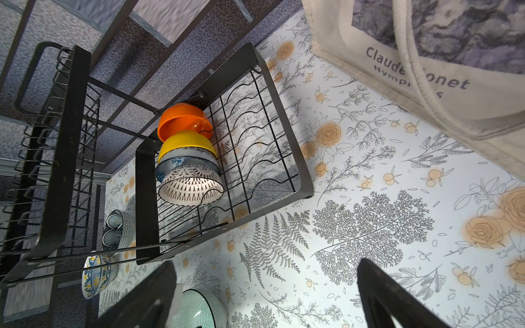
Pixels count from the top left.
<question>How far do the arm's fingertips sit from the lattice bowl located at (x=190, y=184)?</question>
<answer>roughly 0.338 meters</answer>
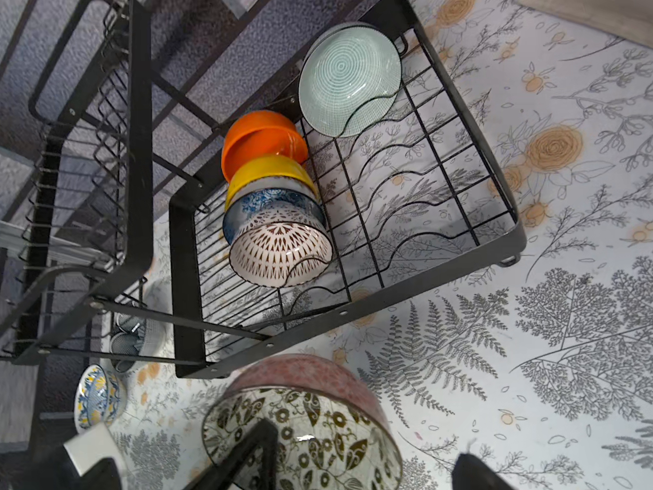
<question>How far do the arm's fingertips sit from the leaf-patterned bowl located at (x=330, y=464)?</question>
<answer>roughly 0.175 meters</answer>
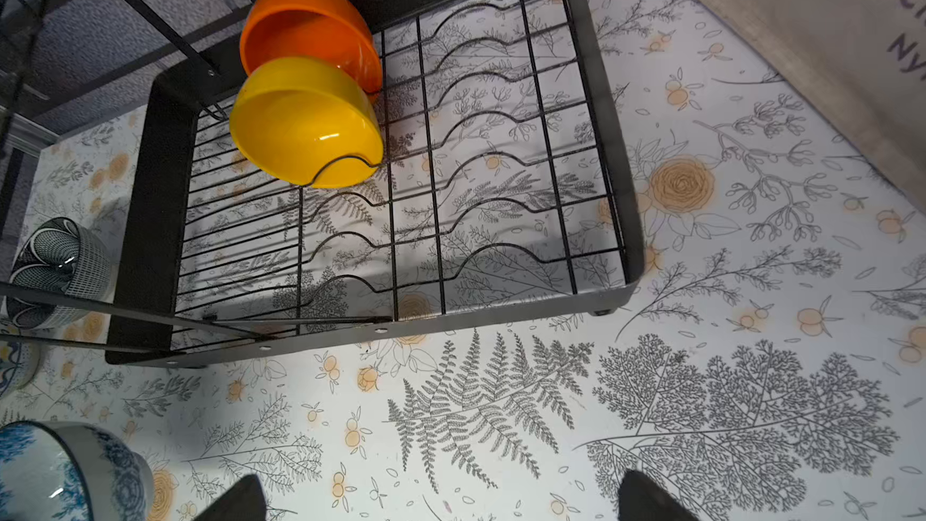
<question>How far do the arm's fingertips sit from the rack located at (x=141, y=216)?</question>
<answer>roughly 0.385 meters</answer>
